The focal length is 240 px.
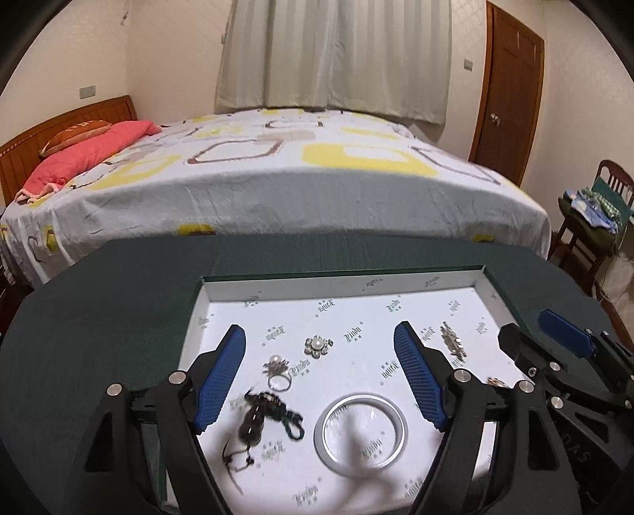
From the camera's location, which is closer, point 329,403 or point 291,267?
point 329,403

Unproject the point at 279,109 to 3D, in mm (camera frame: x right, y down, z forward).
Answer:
(-273, -1031, 1357)

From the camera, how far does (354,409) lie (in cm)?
16.5

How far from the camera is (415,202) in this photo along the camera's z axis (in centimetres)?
39.1

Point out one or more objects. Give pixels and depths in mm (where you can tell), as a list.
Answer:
- chair (586, 231)
- bed (277, 178): 374 mm
- wooden door (507, 99)
- pearl flower brooch (317, 346): 205 mm
- dark green table (119, 301): 237 mm
- dark beaded cord (262, 416)

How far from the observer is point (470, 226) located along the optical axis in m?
0.411

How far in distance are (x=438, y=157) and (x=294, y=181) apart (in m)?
0.441

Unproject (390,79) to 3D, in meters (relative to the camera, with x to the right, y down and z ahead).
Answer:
(0.479, -1.271, 1.248)

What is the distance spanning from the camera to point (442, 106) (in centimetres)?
137.1

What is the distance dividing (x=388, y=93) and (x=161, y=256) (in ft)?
5.538

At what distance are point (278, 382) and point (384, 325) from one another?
0.375 ft

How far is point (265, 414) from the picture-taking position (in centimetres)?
15.4

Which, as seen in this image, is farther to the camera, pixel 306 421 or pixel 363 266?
pixel 363 266

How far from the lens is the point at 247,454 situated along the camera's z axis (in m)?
0.130

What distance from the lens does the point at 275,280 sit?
232 millimetres

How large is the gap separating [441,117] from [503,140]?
719mm

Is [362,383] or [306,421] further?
[362,383]

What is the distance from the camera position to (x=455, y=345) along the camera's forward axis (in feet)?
0.684
